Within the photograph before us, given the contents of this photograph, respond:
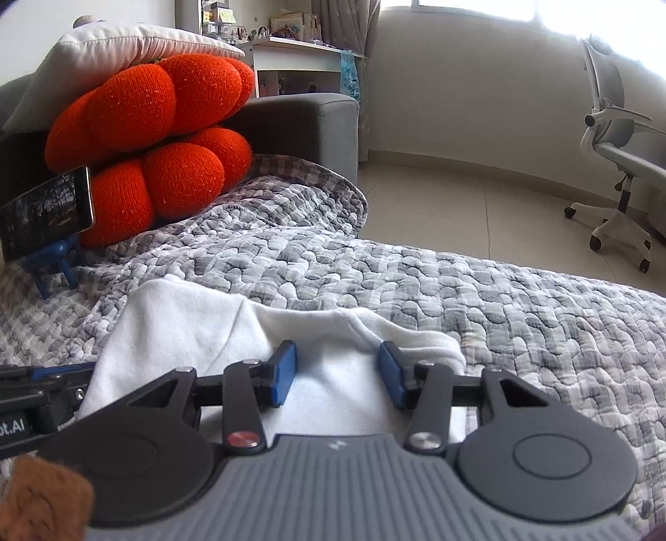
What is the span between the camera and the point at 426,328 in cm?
19.5

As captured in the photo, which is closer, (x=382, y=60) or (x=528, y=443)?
(x=528, y=443)

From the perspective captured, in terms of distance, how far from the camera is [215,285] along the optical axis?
22.7 centimetres

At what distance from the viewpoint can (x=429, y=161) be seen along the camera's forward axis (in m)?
1.840

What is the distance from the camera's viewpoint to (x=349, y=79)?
4.558 ft

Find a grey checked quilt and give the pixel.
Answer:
(458, 291)

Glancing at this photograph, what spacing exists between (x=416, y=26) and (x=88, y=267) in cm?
203.2

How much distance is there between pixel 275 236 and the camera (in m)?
0.290

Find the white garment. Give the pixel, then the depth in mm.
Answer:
(183, 328), 122 mm

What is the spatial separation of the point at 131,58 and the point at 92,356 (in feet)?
1.367

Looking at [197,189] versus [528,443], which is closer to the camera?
[528,443]

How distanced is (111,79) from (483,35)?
76.39 inches

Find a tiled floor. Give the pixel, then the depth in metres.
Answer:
(478,204), 1.428 metres

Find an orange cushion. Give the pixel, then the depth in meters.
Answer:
[133,107], 0.269 meters

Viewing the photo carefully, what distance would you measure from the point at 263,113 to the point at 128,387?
519 millimetres

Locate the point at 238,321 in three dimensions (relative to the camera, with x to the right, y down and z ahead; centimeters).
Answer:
(-4.4, 2.0, 13.5)

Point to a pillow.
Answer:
(125, 45)

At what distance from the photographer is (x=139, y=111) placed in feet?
0.909

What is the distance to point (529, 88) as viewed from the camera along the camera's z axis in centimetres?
132.3

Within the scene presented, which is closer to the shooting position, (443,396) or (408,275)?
(443,396)

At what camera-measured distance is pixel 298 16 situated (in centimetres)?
131.6

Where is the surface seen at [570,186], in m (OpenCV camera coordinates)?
(1.518, -0.577, 1.503)
